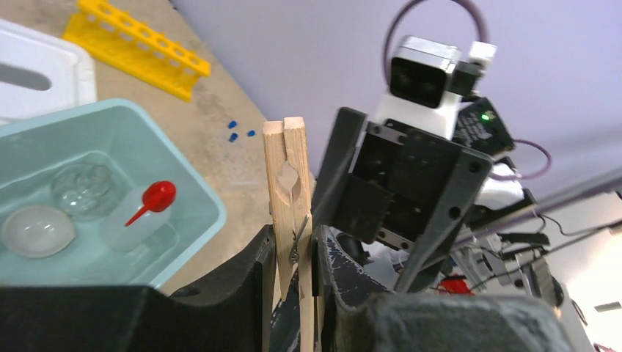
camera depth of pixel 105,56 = 22.5 inches
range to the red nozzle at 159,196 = 14.9 inches
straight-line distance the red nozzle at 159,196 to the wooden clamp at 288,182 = 12.0 inches
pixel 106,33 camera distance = 21.6 inches
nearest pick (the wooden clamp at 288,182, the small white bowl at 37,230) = the wooden clamp
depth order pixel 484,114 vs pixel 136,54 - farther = pixel 136,54
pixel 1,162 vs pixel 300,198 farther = pixel 1,162
